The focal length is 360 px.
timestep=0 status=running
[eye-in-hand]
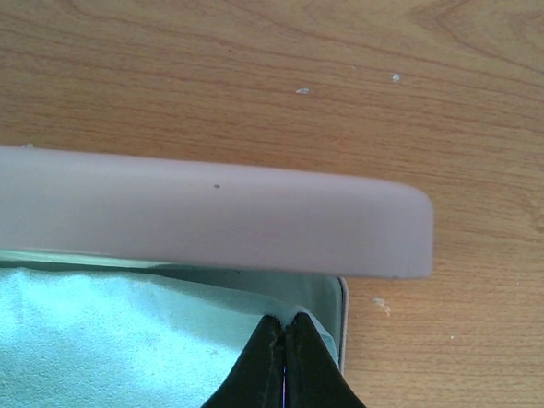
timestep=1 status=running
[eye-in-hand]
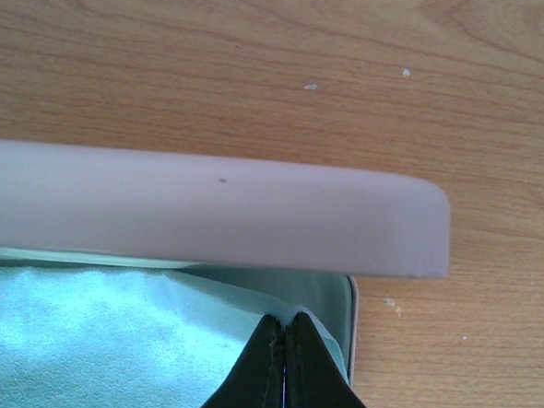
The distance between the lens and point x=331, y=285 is 4.8 inches.
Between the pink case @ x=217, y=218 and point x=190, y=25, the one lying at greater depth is point x=190, y=25.
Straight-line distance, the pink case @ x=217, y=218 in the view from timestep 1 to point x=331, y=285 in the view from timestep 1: 3.3 inches.
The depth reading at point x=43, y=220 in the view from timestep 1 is 1.9 inches.
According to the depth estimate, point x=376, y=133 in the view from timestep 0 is 5.3 inches from the camera.
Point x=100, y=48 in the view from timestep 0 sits 5.2 inches from the camera.
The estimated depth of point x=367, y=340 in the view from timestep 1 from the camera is 5.2 inches.
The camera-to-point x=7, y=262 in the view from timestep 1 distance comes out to 4.9 inches.
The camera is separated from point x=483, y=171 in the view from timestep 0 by 5.3 inches.
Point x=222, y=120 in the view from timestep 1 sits 5.2 inches from the camera.
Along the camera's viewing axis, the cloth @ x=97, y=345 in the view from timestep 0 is 4.8 inches out.
